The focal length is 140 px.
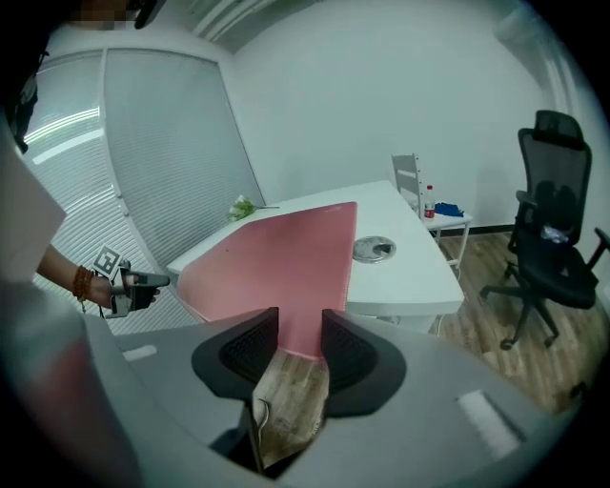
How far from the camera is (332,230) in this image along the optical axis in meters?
0.272

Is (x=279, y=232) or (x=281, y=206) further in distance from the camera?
(x=281, y=206)

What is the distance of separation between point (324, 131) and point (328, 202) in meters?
0.961

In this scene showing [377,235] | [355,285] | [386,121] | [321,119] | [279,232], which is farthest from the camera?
[321,119]

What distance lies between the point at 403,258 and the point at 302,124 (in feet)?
4.432

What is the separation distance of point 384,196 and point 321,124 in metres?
1.069

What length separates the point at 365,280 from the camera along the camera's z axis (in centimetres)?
15.5

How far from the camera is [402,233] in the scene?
0.205 metres

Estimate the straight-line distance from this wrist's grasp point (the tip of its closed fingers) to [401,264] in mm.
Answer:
136

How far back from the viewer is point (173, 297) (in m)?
0.622

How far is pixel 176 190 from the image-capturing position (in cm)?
69.5

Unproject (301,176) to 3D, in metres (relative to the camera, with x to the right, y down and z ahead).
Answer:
(-0.019, -0.592, 1.243)

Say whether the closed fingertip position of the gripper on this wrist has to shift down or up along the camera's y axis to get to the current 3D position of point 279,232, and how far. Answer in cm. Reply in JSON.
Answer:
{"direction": "up", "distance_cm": 7.7}

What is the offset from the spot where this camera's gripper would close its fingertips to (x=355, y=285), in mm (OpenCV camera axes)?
(65, -5, 47)

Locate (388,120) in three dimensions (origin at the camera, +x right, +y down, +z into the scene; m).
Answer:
(0.658, -0.947, 0.831)

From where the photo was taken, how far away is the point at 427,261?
141 mm

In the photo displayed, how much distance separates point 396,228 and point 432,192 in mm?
742

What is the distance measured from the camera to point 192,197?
0.787 metres

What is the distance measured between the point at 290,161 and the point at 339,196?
35.87 inches

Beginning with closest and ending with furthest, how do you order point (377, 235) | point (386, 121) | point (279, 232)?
1. point (377, 235)
2. point (279, 232)
3. point (386, 121)

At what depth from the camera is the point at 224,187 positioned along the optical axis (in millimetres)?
1003

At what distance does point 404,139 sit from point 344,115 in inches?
20.31

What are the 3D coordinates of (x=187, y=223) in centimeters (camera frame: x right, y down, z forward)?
(-72.9, -11.7, 76.0)

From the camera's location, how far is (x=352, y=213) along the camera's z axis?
31.9 cm

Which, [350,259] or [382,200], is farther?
[382,200]

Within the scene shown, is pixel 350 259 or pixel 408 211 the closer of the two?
pixel 350 259

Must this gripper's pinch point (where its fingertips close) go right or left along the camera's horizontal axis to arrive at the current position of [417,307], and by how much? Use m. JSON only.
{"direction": "right", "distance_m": 0.114}
